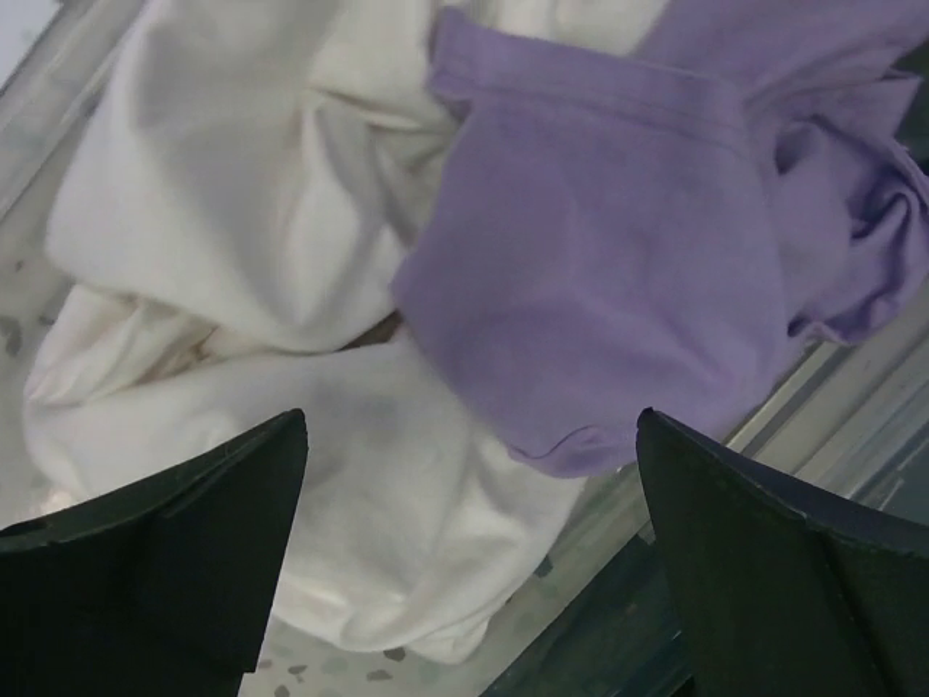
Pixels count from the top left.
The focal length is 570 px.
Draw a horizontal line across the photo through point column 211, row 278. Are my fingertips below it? Yes.
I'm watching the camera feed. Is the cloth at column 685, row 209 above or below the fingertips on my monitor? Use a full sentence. In the image, the cloth at column 685, row 209 is above the fingertips.
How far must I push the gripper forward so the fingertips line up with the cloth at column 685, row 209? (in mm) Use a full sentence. Along the tool axis, the cloth at column 685, row 209 sits beyond the tool tip by 89 millimetres.
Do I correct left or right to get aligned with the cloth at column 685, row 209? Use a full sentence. Relative to my fingers, the cloth at column 685, row 209 is on my right.
